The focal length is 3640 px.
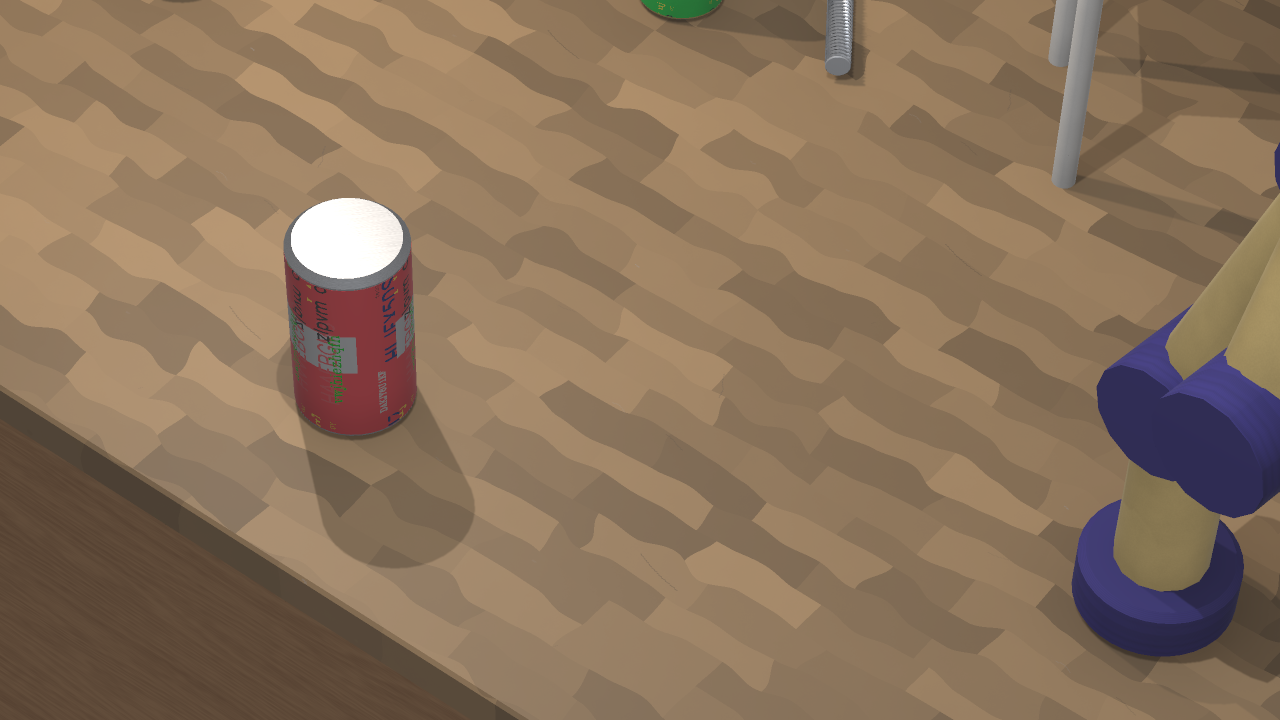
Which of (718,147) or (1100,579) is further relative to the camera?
(718,147)

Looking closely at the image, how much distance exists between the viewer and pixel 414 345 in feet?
6.35

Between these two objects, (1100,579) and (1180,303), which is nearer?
(1100,579)

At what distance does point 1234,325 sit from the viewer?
167.7cm

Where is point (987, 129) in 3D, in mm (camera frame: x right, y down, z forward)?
(202, -134, 2117)

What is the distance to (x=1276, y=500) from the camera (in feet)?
6.34

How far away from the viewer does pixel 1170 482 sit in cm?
178.4

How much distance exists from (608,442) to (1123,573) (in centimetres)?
28.8

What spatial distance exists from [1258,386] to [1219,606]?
26.6 centimetres

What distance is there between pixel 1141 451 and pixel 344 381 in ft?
1.40

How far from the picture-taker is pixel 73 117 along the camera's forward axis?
2.11 m

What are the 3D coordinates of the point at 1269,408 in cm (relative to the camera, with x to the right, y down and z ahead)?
(27.7, 2.1, 160.0)

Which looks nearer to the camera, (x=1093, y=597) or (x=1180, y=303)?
(x=1093, y=597)

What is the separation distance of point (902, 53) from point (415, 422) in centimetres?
40.4

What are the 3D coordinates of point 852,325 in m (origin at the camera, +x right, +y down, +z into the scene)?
(0.117, -0.019, 2.011)

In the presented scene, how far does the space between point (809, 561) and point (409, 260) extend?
26.0 centimetres

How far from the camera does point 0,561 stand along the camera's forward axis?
113.21 inches

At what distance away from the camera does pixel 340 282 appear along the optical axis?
1.86 meters

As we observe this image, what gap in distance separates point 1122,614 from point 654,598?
0.24 m

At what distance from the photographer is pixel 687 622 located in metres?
1.87

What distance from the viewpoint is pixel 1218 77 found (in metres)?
2.15
